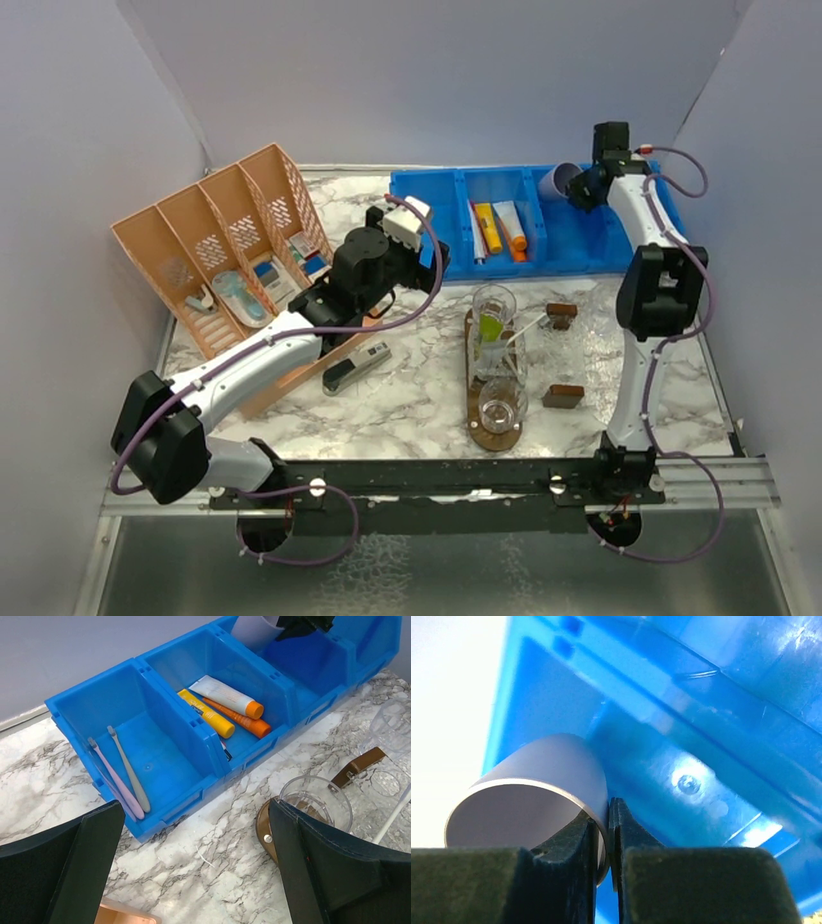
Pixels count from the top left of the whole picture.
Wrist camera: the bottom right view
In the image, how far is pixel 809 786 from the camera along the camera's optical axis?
87mm

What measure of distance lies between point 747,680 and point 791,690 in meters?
0.029

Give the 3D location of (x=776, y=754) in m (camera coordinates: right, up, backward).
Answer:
(0.056, 0.006, -0.089)

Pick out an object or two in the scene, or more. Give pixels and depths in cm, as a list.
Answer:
- grey cup [539,776]: 10.3 cm

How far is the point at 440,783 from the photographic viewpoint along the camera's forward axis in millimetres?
342

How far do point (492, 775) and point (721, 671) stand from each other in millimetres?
167

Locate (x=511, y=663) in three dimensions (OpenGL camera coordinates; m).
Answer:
(-0.057, 0.058, -0.134)

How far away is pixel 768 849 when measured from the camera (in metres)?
0.210

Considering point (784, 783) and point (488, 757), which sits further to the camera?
point (488, 757)

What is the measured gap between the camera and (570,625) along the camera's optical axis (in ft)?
0.369

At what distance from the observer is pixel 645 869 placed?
0.107 feet

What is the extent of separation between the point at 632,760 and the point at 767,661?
0.132m

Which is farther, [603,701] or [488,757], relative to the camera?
[603,701]

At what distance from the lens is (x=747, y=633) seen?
0.551 ft

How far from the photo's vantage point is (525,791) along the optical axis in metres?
0.167

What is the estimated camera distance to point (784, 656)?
16.2 cm

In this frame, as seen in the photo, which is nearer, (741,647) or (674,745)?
(741,647)

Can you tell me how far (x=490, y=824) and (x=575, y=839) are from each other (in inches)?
3.10
